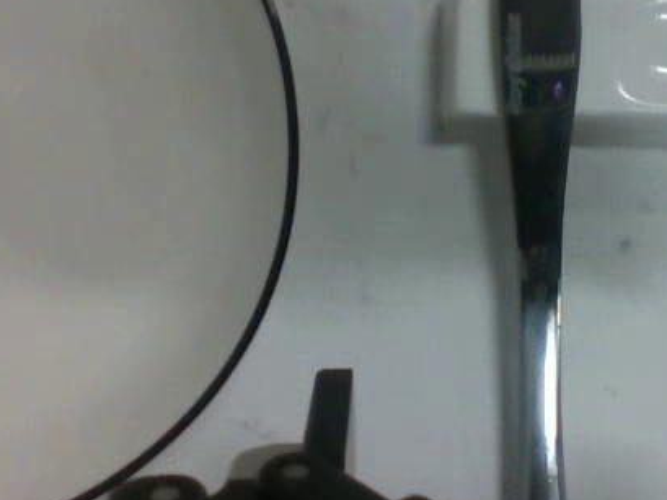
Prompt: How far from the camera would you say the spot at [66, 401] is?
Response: 244 millimeters

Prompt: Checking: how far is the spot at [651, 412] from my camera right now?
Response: 244 millimeters

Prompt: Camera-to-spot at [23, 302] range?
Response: 245 millimeters

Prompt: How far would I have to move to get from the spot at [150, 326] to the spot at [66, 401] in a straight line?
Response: 27 millimeters

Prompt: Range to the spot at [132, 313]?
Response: 244 millimeters

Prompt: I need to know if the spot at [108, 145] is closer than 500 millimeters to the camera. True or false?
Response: True

